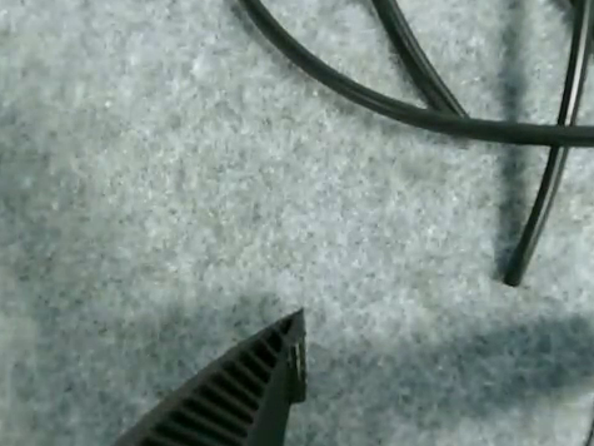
the point at (528, 72) depth (from camera) - 122 millimetres
depth reading for the point at (422, 425) - 122 millimetres
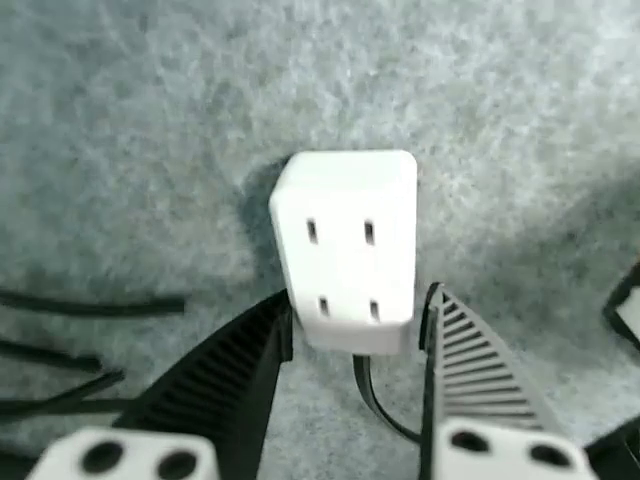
the point at (147, 346) depth (from camera) - 144 millimetres
depth reading for the grey counter near (519, 120) - 104 millimetres
